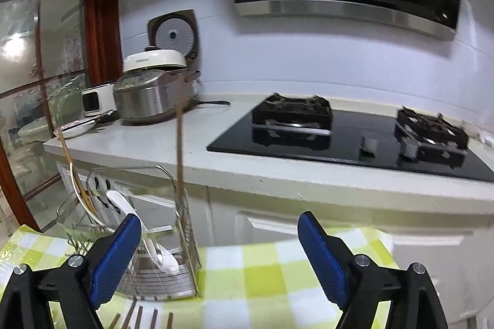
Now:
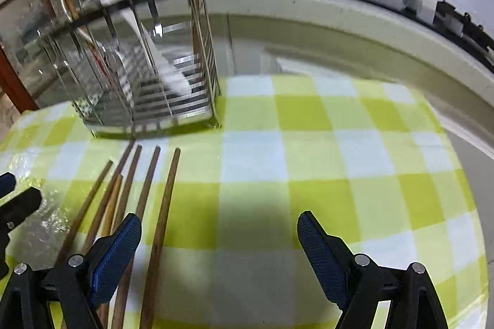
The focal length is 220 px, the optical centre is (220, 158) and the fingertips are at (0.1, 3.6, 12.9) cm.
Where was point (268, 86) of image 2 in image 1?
[238, 257]
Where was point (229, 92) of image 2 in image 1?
[207, 265]
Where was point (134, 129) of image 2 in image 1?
[136, 295]
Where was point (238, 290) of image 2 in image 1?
out of view
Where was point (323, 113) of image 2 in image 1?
[281, 279]
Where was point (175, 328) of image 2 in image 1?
out of view
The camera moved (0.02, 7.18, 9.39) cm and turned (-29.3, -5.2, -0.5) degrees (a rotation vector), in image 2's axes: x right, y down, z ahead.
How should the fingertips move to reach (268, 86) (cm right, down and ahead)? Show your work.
Same point in image 1: (238, 257)
Lens distortion: too large to triangulate
Estimated depth: about 25.6 cm
Right of the camera: about 5.9 cm
Down from the camera: about -8.9 cm
From the fingertips = (right, down, depth) - fingertips = (5.9, -8.9, 25.6) - (0.1, 3.6, 12.9) = (5.8, -12.5, 12.7) cm
Would closing now pinch that exact spot? no
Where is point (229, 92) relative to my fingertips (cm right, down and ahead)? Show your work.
Same point in image 1: (207, 265)
Lens distortion: too large to triangulate
Estimated depth: about 25.8 cm
Right of the camera: about 1.1 cm
Down from the camera: about -8.0 cm
From the fingertips = (right, down, depth) - fingertips = (1.1, -8.0, 25.8) - (0.1, 3.6, 12.9) = (1.0, -11.6, 12.9) cm
Would closing now pinch that exact spot? no
